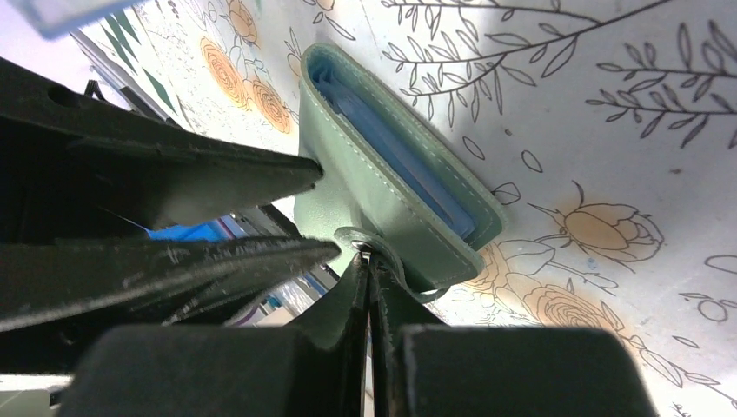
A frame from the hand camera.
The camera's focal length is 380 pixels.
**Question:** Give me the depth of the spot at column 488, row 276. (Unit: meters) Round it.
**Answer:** 0.13 m.

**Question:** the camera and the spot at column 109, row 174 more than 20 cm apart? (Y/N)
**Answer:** N.

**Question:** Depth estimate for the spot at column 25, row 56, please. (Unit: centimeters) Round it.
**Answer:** 55 cm.

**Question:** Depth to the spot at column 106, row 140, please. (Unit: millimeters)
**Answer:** 105 mm.

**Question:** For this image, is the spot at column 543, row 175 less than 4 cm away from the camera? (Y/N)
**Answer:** N.

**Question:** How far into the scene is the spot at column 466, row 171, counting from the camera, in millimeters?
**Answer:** 100 mm.

